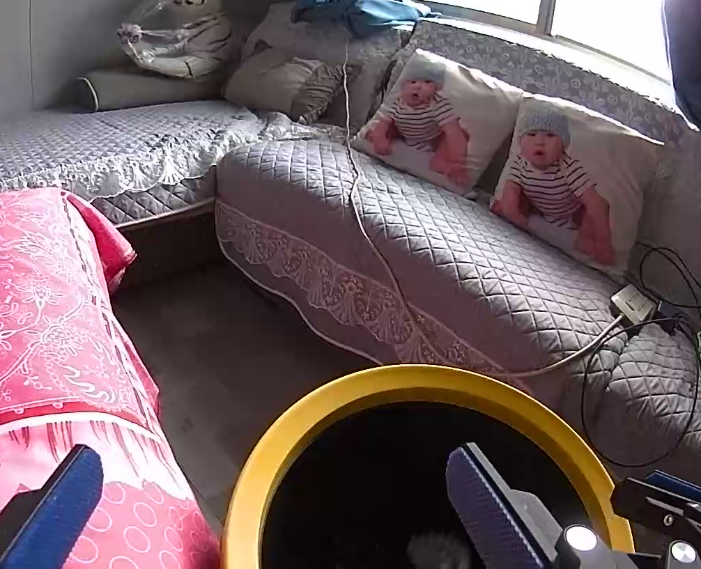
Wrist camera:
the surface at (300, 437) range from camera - 25 centimetres
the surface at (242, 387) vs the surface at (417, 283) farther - the surface at (242, 387)
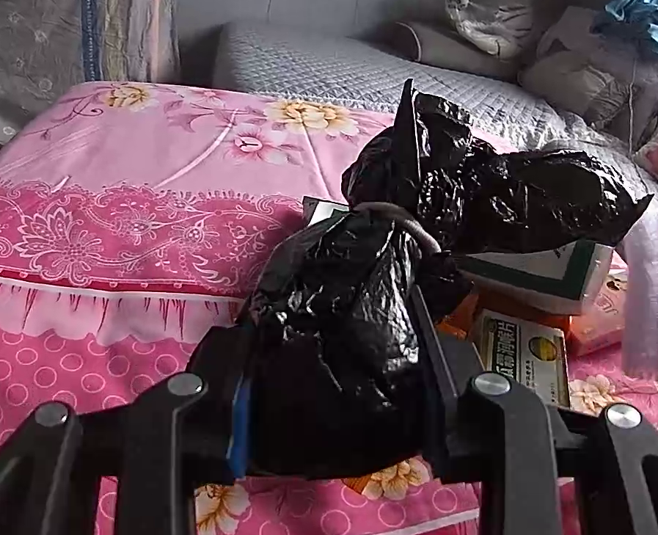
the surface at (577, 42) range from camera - 166 centimetres
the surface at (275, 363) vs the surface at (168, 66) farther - the surface at (168, 66)
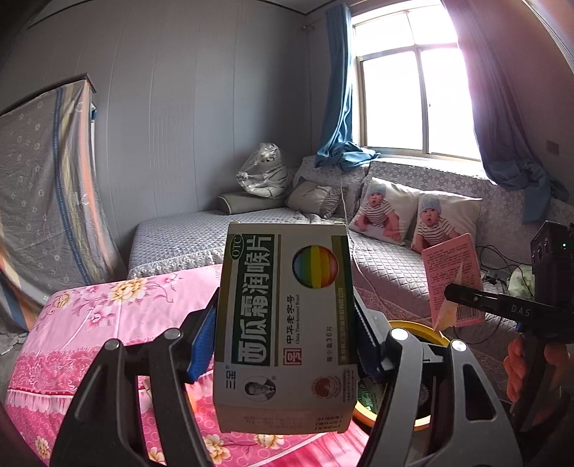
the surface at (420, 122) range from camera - 149 centimetres
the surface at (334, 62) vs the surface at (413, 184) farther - the surface at (334, 62)
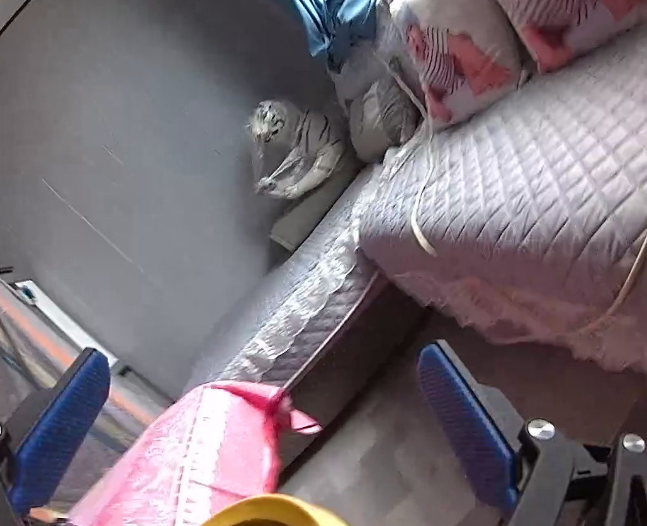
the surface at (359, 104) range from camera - 156 centimetres
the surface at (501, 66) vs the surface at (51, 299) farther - the surface at (51, 299)
